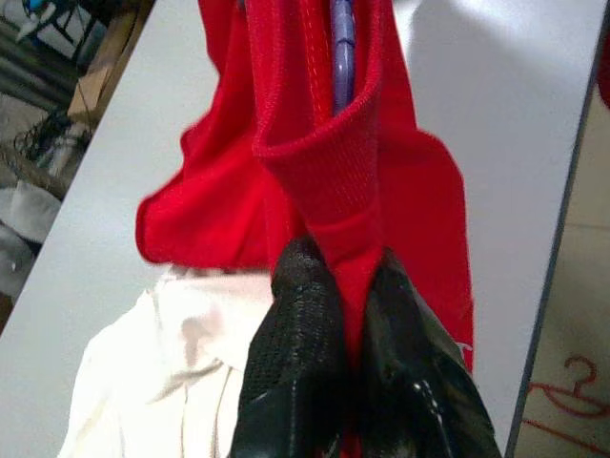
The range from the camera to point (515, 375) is 0.19 m.
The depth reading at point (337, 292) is 0.06 m.
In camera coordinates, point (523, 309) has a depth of 0.19 m.
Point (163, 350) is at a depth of 0.29 m.
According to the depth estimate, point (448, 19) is 0.28 m from the camera.
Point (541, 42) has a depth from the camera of 0.24 m.
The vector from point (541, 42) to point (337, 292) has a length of 0.25 m.
